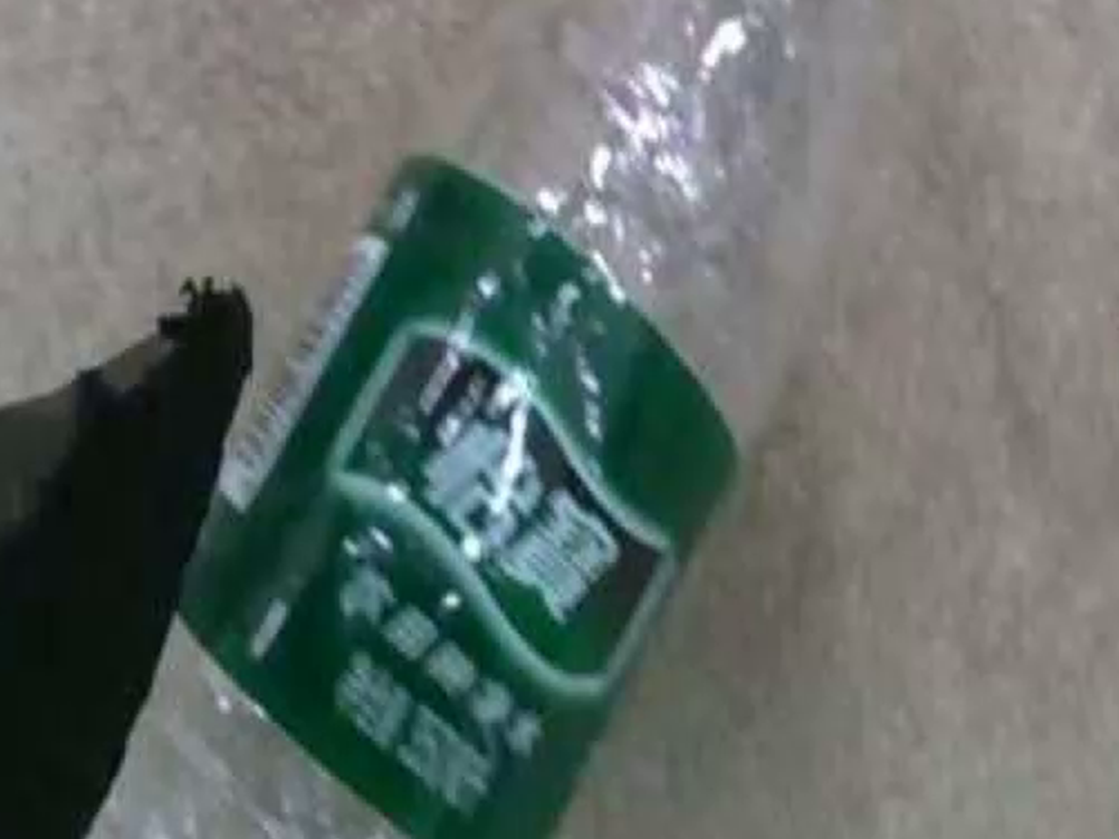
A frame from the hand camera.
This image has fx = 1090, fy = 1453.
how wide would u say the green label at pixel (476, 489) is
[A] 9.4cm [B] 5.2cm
B
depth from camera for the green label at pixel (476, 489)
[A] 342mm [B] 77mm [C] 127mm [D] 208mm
C
